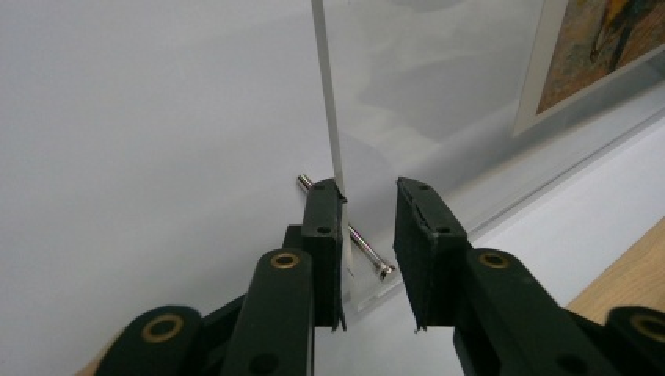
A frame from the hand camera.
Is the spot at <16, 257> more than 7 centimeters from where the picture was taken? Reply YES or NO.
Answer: YES
